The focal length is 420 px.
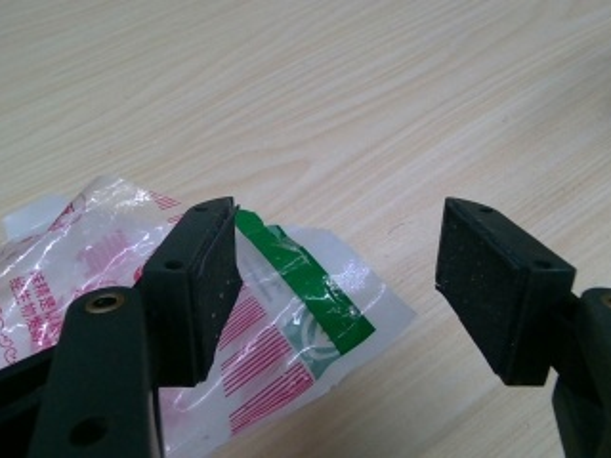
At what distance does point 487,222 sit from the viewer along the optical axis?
9.0 centimetres

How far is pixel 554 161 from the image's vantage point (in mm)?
198

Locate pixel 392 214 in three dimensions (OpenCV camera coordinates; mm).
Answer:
(40, -7, 191)

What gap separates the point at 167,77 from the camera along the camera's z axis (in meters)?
0.28

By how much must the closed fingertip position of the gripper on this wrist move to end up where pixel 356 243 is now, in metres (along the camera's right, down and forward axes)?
(0.011, 0.004, 0.073)

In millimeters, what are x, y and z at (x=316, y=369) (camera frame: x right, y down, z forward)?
(3, 39, 114)

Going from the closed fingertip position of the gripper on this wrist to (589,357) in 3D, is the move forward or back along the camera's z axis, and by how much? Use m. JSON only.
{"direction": "back", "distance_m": 0.047}

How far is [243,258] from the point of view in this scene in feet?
0.44

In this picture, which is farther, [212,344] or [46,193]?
[46,193]

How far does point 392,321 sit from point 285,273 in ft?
0.12

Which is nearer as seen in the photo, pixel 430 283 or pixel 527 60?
pixel 430 283

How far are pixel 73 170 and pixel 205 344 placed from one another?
0.20m

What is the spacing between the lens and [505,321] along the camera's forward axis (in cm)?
8.0

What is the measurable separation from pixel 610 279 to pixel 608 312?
11.9 centimetres

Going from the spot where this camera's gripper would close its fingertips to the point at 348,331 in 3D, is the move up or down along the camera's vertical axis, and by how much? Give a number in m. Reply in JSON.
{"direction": "down", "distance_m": 0.026}

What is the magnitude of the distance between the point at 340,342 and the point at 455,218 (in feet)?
0.15

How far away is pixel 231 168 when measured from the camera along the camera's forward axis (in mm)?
220

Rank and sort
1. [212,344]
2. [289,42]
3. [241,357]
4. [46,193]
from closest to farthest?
[212,344] → [241,357] → [46,193] → [289,42]

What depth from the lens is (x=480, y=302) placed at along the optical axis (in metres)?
0.09

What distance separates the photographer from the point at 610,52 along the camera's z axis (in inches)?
9.47

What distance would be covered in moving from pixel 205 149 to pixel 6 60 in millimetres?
206

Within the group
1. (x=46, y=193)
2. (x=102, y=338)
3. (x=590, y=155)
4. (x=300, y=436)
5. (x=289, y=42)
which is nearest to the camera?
(x=102, y=338)

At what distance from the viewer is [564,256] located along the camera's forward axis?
169 mm

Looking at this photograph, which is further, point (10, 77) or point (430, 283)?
point (10, 77)

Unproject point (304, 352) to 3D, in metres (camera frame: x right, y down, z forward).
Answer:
(0.000, 0.034, 0.116)

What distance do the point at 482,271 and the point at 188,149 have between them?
7.28 inches

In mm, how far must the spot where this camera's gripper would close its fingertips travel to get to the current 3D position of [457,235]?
28
